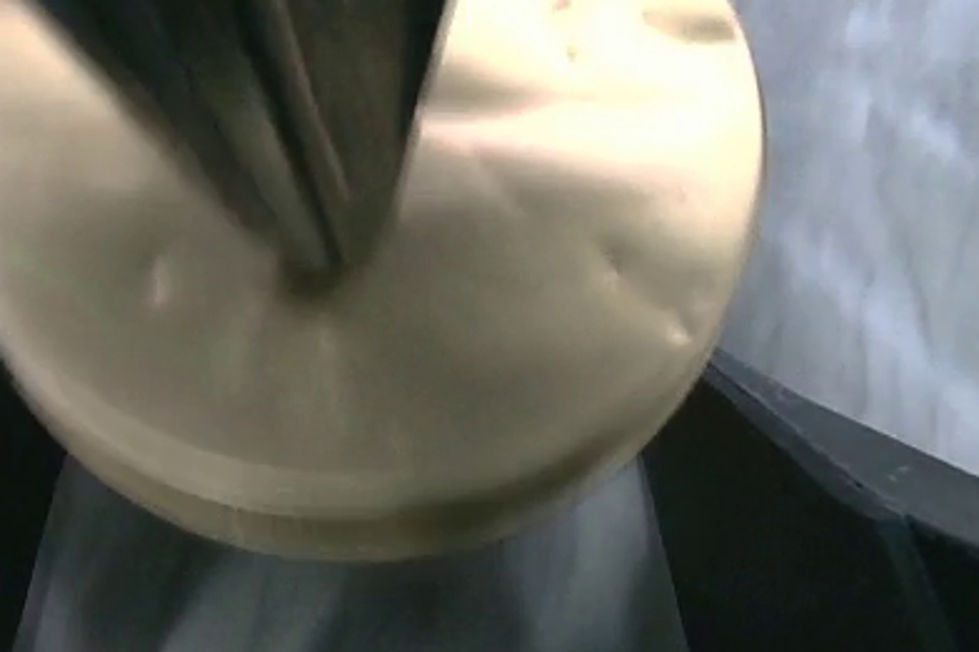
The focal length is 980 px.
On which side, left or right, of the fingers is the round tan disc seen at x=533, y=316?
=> right
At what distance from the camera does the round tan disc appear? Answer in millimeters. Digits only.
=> 87
